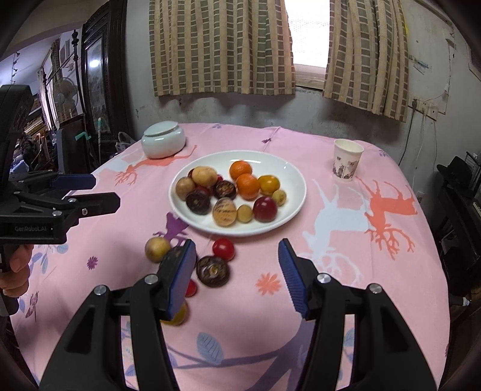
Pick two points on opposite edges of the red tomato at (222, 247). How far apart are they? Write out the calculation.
Physical span ~ 3.3 cm
Edge pixels: (213, 243), (235, 254)
Apparent span = sqrt((235 - 213)**2 + (254 - 243)**2) = 25 px
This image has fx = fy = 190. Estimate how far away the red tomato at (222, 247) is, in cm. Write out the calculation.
Depth = focal length * physical span / apparent span = 190 * 3.3 / 25 = 25.1 cm
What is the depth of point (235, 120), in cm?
109.7
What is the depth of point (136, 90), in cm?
116.7
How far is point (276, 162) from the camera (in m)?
0.407
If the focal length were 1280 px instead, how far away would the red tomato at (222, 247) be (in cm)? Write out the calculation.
Depth = focal length * physical span / apparent span = 1280 * 3.3 / 25 = 169.0 cm
